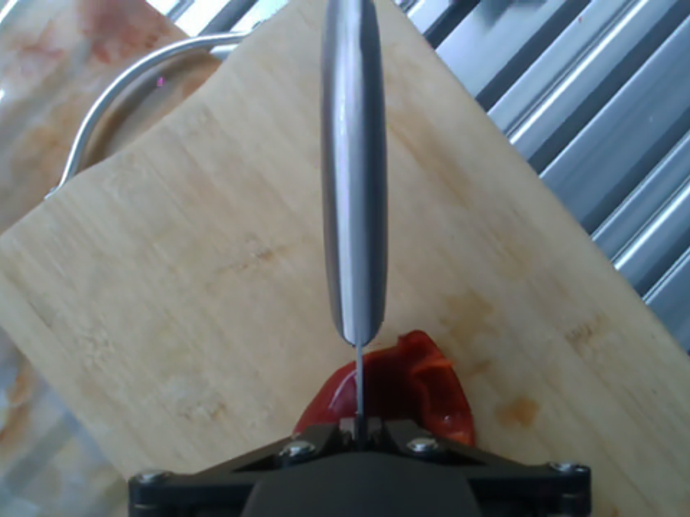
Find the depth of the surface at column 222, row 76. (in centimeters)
30

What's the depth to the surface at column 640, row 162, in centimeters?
31

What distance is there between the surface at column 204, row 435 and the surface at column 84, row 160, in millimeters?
142

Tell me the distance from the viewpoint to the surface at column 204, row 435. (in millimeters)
294

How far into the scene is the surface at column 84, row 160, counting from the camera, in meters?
0.32

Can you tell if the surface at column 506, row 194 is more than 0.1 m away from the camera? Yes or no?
Yes

